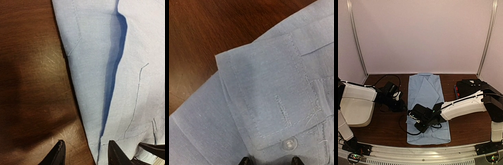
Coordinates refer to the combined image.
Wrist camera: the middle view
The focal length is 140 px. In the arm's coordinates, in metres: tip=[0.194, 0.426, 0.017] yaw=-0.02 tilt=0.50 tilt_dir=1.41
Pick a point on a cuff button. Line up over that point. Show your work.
Cuff button: pixel (288, 144)
Spot straight below the gripper: (271, 164)
Offset right in the picture ~ 0.014 m
Offset up in the picture ~ 0.015 m
Picture right, in the arm's axes = (cos(yaw), sin(yaw)) = (cos(-0.02), sin(-0.02)) = (1.000, -0.020)
Picture up, in the arm's axes = (-sin(yaw), cos(yaw)) = (0.020, 1.000)
Move = offset right * picture right + offset up * picture up = 0.014 * (1.000, -0.020) + 0.015 * (0.020, 1.000) = (0.014, 0.015) m
New position = tip + move = (0.194, 0.426) + (0.014, 0.015) = (0.208, 0.441) m
Distance to move = sqrt(0.014**2 + 0.015**2) = 0.021 m
Lined up before moving (within 0.02 m)? 0.021 >= 0.02, so no
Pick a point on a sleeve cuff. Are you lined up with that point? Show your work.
Sleeve cuff: pixel (271, 104)
Spot straight below the gripper: (271, 164)
Offset right in the picture ~ 0.001 m
Offset up in the picture ~ 0.045 m
Picture right, in the arm's axes = (cos(yaw), sin(yaw)) = (cos(-0.02), sin(-0.02)) = (1.000, -0.020)
Picture up, in the arm's axes = (-sin(yaw), cos(yaw)) = (0.020, 1.000)
Move = offset right * picture right + offset up * picture up = 0.001 * (1.000, -0.020) + 0.045 * (0.020, 1.000) = (0.002, 0.045) m
New position = tip + move = (0.194, 0.426) + (0.002, 0.045) = (0.196, 0.471) m
Distance to move = sqrt(0.002**2 + 0.045**2) = 0.045 m
Lined up (within 0.02 m)? 0.045 >= 0.02, so no
